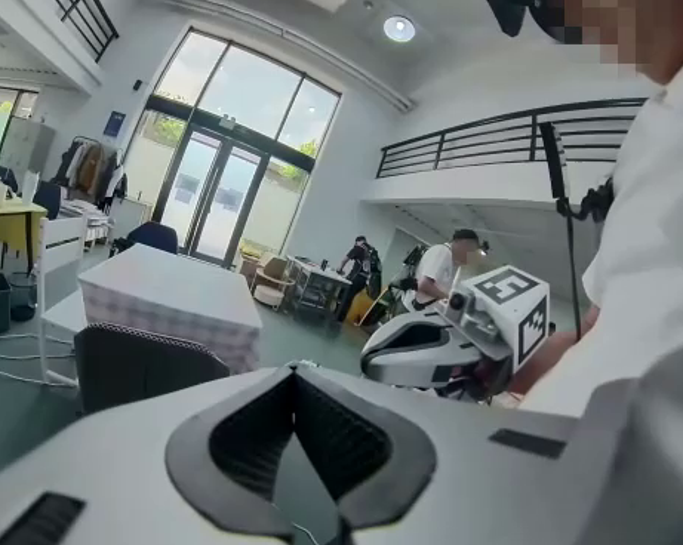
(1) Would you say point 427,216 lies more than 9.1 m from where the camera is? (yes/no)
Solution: No
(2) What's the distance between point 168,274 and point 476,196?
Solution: Somewhere around 3.35 m.
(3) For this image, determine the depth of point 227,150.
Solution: It's about 3.33 m away.
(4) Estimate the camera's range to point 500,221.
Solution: Point 500,221 sits about 3.28 m away.
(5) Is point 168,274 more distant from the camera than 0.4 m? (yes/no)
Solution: Yes
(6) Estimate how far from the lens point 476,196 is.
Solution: 2.73 m or so.
